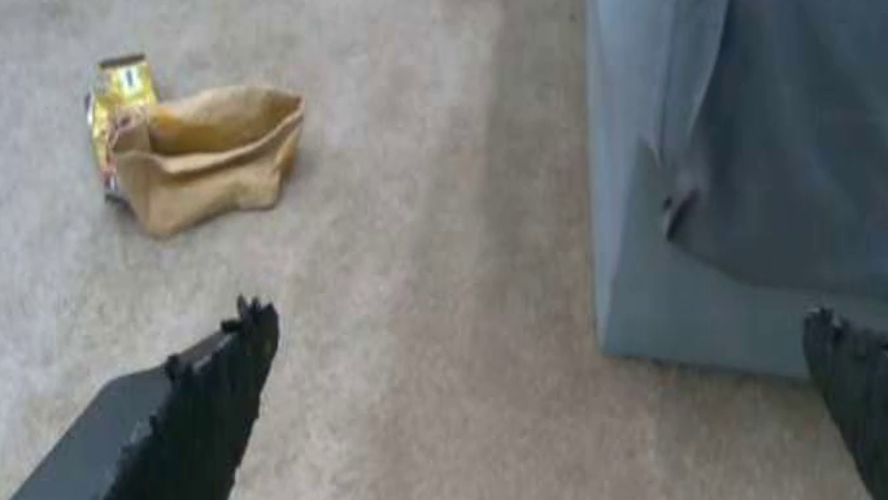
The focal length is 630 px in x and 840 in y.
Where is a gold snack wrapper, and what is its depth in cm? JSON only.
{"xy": [122, 92], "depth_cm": 71.8}
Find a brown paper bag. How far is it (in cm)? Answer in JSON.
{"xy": [208, 153], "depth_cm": 63.6}
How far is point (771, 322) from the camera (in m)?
0.499
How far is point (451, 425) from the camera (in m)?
0.511
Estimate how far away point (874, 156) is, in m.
0.350
